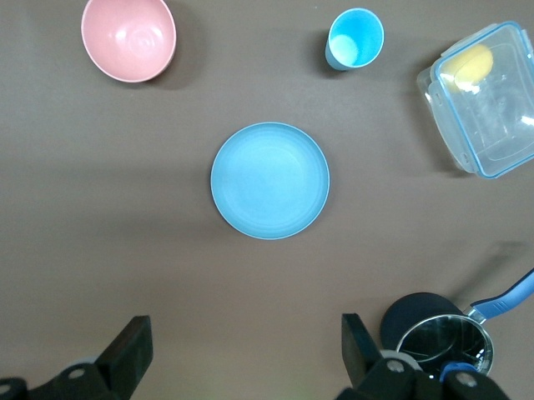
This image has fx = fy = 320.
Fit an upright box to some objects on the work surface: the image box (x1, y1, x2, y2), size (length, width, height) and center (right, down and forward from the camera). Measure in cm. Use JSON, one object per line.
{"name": "blue cup", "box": [325, 8, 385, 71], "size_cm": [8.4, 7.6, 5.9], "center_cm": [12.9, -23.7, 49.2]}

